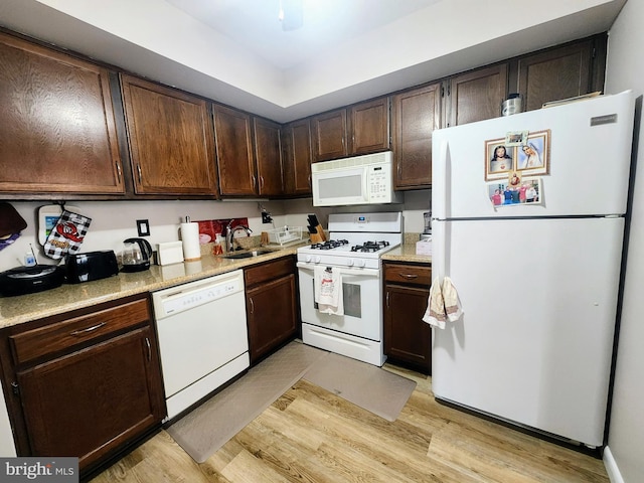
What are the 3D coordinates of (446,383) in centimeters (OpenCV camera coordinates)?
(77, 88, 161)

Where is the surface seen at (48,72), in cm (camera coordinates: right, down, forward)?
(-142, -88, 135)

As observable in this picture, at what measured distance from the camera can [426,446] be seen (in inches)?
54.9

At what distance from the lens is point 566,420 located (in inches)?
51.2

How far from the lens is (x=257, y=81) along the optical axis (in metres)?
2.09

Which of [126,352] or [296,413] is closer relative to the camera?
[126,352]

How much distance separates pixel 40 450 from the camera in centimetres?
111

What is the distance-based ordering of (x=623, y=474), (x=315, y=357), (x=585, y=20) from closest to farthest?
(x=623, y=474) → (x=585, y=20) → (x=315, y=357)

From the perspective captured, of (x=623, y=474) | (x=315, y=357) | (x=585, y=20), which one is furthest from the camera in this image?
(x=315, y=357)

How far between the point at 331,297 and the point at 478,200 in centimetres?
127

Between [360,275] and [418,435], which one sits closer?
[418,435]

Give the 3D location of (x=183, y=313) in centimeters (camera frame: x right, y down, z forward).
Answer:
(-84, 44, 158)

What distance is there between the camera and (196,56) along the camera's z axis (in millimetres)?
1683

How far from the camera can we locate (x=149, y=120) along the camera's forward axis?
1.74 metres

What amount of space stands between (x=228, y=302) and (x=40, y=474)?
107 centimetres

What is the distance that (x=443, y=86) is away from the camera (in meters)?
1.93

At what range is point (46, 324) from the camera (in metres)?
1.10

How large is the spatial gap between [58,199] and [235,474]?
1.74 m

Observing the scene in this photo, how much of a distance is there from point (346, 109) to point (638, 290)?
2193mm

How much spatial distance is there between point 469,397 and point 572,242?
40.6 inches

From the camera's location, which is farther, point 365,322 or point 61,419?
point 365,322

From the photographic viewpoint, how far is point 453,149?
55.1 inches

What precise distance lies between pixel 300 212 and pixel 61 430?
249cm
